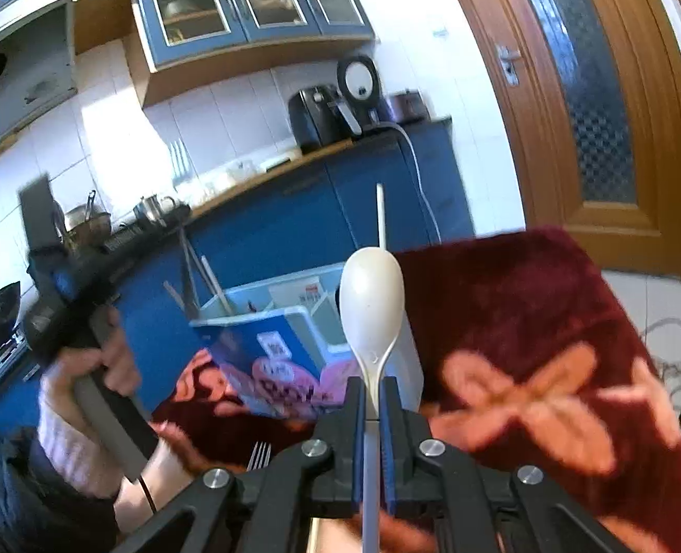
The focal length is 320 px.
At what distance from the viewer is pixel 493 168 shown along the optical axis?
131.4 centimetres

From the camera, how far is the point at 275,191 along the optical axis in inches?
33.59

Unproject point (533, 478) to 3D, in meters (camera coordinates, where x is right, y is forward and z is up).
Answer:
(0.047, 0.056, -0.049)

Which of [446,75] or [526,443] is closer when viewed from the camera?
[526,443]

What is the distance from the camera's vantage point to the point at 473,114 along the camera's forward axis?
123.2 cm

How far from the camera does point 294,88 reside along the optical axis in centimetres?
139.0

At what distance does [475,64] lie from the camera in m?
1.080

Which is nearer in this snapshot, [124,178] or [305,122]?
[124,178]

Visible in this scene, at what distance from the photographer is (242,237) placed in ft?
2.638

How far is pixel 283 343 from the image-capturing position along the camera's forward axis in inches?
8.77

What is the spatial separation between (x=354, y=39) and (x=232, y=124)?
0.712 m

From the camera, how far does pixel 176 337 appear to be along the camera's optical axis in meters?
0.704

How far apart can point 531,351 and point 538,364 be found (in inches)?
0.59

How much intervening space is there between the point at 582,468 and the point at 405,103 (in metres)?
1.430

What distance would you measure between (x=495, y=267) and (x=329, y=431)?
0.354 meters

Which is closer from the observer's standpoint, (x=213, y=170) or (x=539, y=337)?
(x=539, y=337)

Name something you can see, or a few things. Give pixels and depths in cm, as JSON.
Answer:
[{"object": "plush red cloth", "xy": [514, 309], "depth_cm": 28.7}]

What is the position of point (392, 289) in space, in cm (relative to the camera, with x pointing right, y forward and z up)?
(2.3, 14.0, -0.6)
